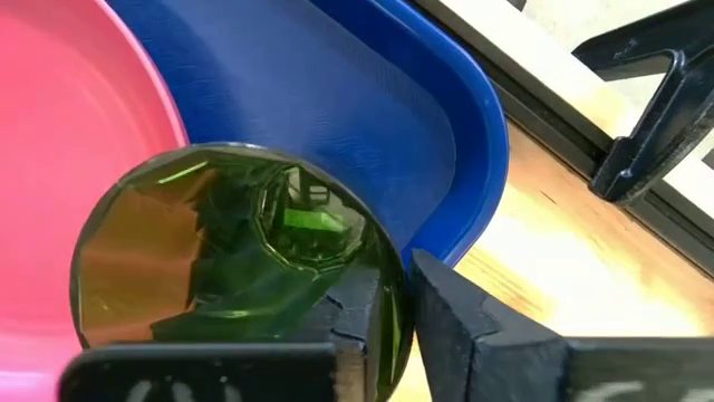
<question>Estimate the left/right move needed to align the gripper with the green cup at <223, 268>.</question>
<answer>Left 2.1 inches</answer>
